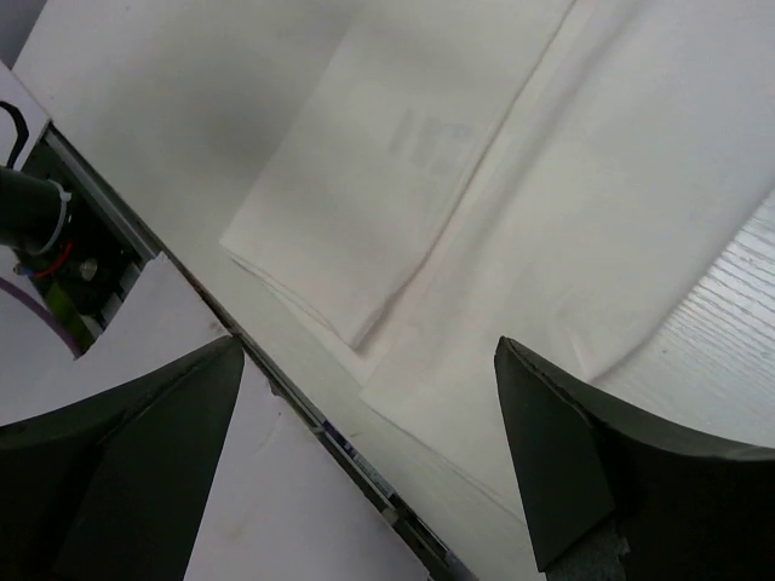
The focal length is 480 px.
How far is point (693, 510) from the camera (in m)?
0.056
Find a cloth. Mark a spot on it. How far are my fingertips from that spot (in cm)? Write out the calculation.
Where the fingertips would meet: at (367, 350), depth ~ 14.9 cm
Cloth: at (636, 168), depth ~ 21.1 cm
Forward = object depth - fingertip depth = 21.1 - 14.9 = 6.2 cm
Right of the fingertips ~ 11.8 cm
Down from the fingertips ~ -7.4 cm
Distance = sqrt(forward**2 + right**2 + down**2) = sqrt(6.2**2 + 11.8**2 + (-7.4)**2) = 15.2 cm
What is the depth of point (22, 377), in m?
0.410
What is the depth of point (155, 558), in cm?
9.7
